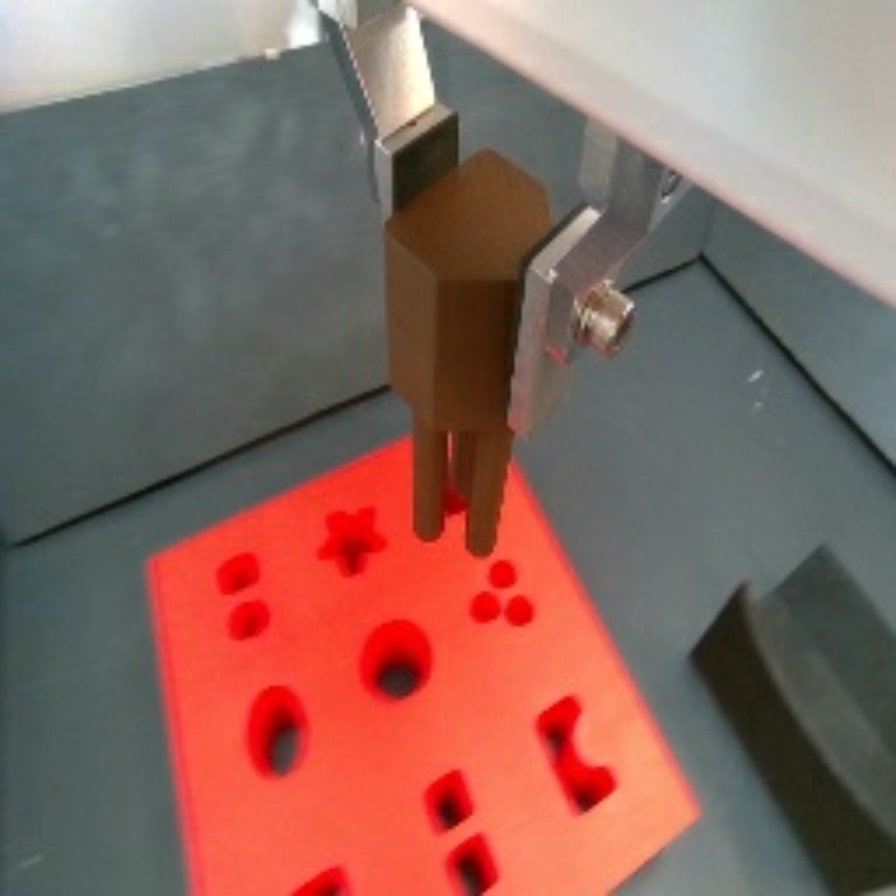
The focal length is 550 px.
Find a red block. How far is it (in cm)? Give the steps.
Pixel: (358, 705)
Edges: (170, 711), (614, 653)
Size in pixels = √((614 - 170)² + (711 - 653)²) = 448 px
Actual size ≈ 24.2 cm
Distance = focal length · actual size / size in pixels = 550 · 24.2 / 448 = 29.7 cm
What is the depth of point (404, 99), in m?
0.129
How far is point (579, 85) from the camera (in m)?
0.075
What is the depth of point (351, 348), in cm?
44.5
